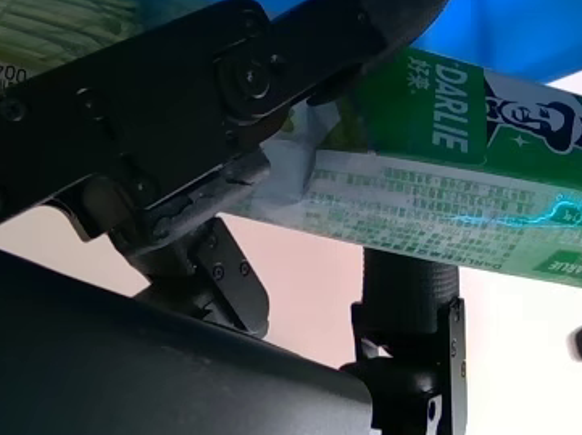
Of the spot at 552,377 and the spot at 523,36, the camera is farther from the spot at 552,377.
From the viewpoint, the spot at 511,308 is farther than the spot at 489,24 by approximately 0.610 m.
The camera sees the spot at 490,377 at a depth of 0.787 m.
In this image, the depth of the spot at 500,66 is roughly 0.207 m.
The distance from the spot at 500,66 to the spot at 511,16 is 0.018 m.
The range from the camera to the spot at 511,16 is 0.209 m.
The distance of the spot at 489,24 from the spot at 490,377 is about 0.660 m.
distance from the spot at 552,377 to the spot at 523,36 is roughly 0.731 m
